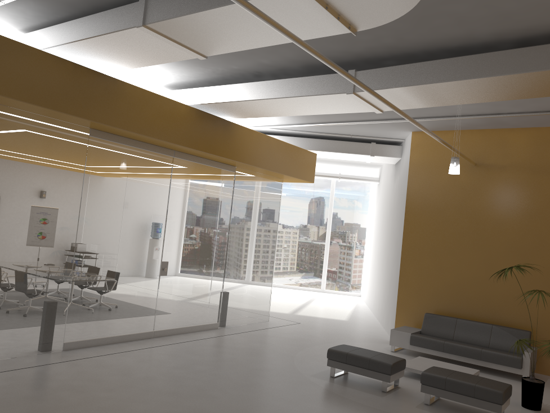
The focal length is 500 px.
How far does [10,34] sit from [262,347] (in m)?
6.30

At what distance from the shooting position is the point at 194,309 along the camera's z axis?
9433 mm

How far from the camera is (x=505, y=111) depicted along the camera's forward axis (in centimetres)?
864

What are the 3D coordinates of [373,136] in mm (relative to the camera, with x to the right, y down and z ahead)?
(2294, -1639, 11648)

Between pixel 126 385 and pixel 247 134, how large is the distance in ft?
17.2

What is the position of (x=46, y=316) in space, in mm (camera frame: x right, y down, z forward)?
(-3212, 1542, 6988)

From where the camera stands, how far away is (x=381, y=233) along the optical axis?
14.2 metres

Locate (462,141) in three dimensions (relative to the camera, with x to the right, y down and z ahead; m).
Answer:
(3.81, -1.33, 10.19)

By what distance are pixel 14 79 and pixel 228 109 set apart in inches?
136

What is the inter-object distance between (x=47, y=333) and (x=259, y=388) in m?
3.11

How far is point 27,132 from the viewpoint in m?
6.64

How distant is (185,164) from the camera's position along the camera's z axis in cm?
904

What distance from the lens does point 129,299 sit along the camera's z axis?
8170 mm

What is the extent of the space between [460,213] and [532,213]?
1.29 metres

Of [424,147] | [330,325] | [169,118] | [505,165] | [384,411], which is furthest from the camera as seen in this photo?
[330,325]

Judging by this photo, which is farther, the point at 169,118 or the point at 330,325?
the point at 330,325

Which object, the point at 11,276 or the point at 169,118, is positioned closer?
the point at 11,276

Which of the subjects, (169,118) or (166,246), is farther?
(166,246)

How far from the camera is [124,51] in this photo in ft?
20.8

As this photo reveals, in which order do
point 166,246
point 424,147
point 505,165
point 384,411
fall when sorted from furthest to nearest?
point 424,147
point 505,165
point 166,246
point 384,411

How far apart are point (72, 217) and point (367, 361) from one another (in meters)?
4.69

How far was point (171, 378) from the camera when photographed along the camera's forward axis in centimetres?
649

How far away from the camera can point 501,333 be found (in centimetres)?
904
